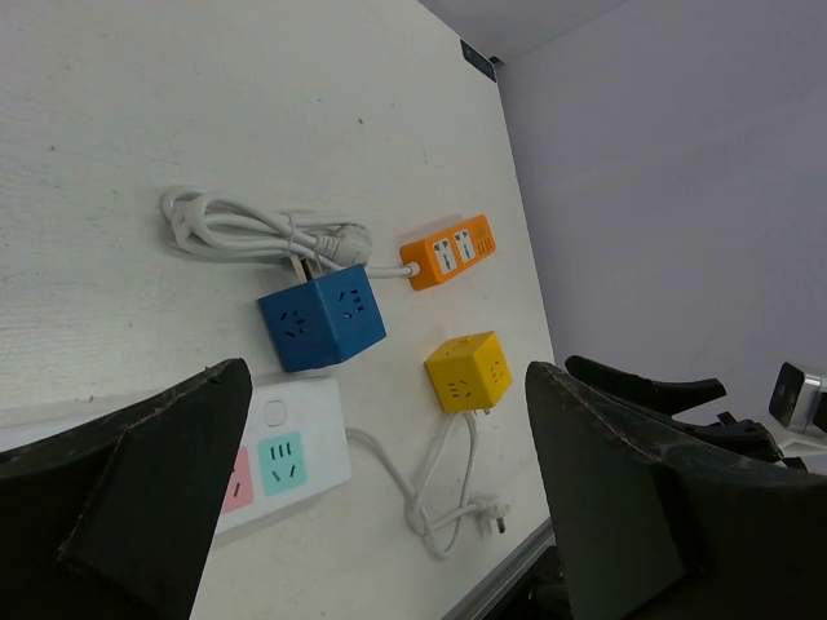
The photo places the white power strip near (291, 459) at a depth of thirty-three centimetres.
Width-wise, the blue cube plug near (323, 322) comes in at eight centimetres.
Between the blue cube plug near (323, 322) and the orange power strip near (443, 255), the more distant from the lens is the orange power strip.
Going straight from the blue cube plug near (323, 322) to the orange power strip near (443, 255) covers twenty-two centimetres.
